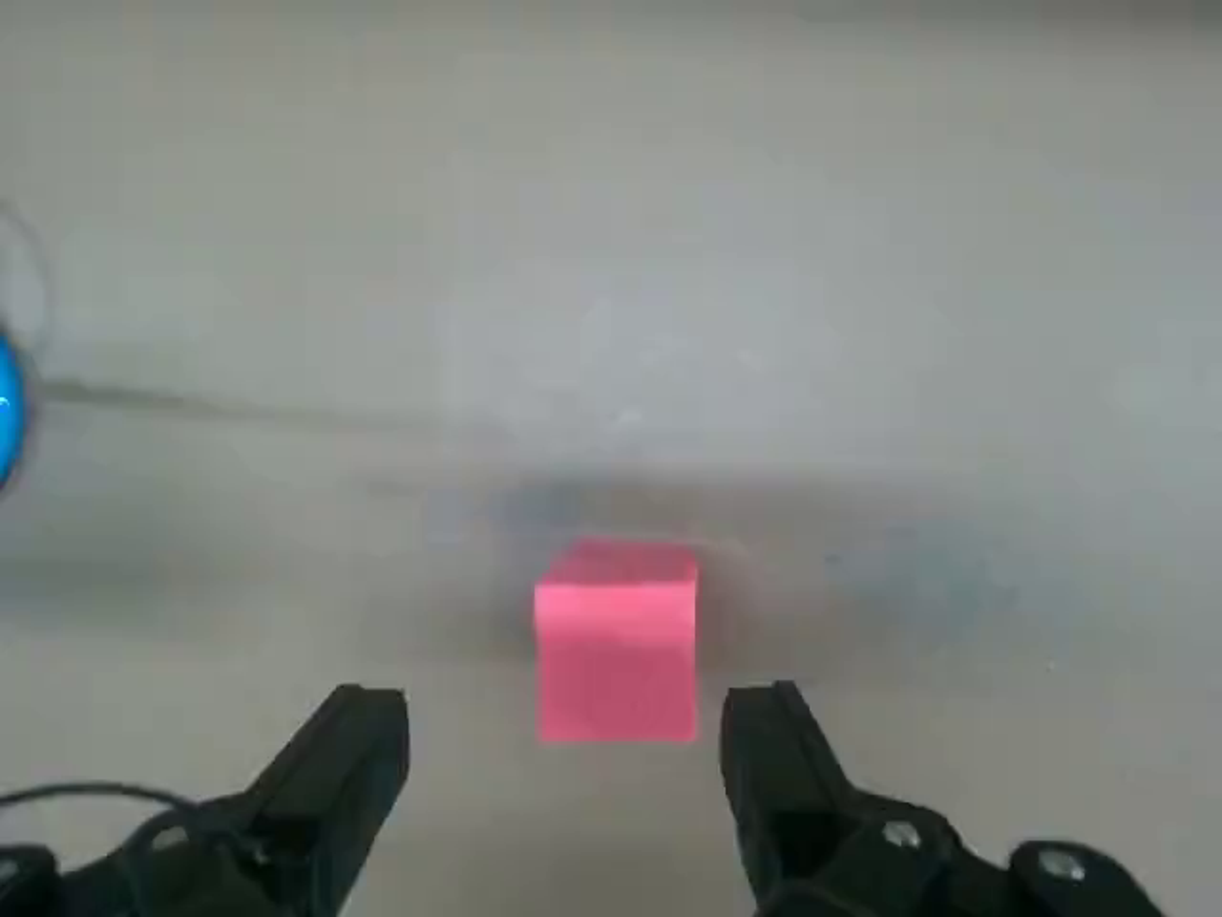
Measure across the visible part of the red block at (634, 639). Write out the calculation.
Physical span ≈ 5.9 cm
Endpoints: (535, 639), (695, 639)
Span in the image = 695 - 535 = 160 px
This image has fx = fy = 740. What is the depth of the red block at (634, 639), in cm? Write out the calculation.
Depth = focal length * physical span / span in the image = 740 * 5.9 / 160 = 27.3 cm
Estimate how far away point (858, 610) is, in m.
0.390
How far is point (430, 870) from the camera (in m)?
0.410
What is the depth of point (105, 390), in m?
0.403
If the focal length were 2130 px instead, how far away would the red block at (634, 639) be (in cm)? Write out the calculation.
Depth = focal length * physical span / span in the image = 2130 * 5.9 / 160 = 78.5 cm
